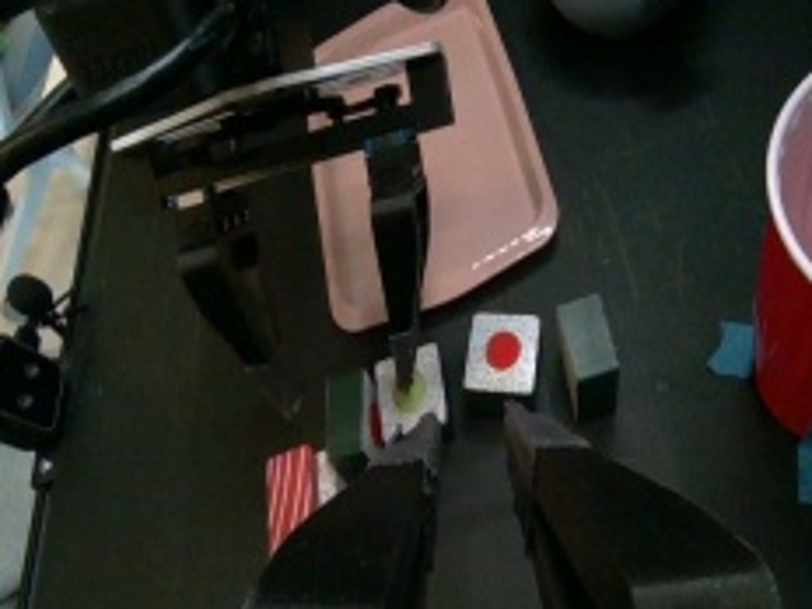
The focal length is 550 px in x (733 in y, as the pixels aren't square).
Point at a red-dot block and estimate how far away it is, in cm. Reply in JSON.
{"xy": [502, 358], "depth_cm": 29.9}
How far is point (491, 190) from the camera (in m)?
0.37
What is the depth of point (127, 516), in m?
0.34
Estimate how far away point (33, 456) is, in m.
0.38
